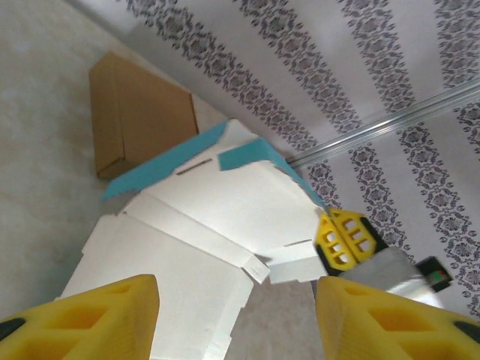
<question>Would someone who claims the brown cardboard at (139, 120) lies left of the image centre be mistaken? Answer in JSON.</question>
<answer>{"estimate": "no"}</answer>
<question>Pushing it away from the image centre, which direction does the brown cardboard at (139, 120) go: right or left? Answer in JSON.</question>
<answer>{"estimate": "left"}</answer>
